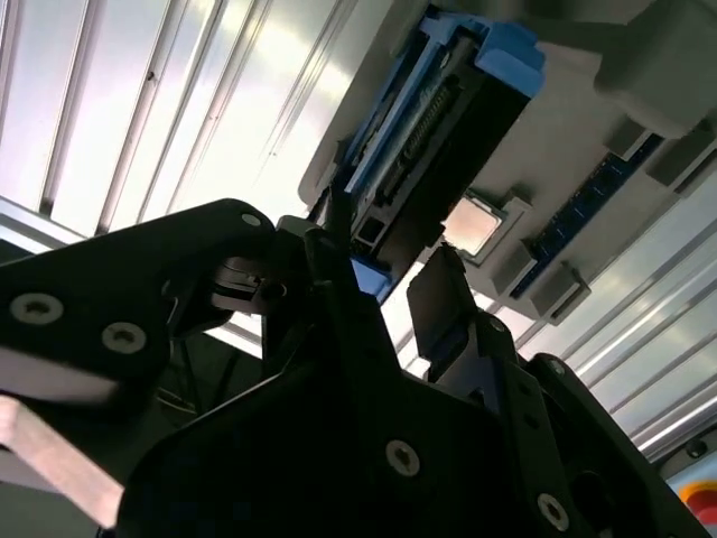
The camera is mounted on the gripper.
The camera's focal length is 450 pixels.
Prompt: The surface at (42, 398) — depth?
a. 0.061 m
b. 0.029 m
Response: a

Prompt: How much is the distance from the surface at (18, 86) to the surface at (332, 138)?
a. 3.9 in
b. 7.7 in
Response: b

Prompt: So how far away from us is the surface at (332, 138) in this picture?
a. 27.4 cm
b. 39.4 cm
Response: a

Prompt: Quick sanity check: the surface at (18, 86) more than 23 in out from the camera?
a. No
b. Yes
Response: a

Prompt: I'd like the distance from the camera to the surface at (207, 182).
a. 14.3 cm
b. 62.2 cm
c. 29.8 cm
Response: c

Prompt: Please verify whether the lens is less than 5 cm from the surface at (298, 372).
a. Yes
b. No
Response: b

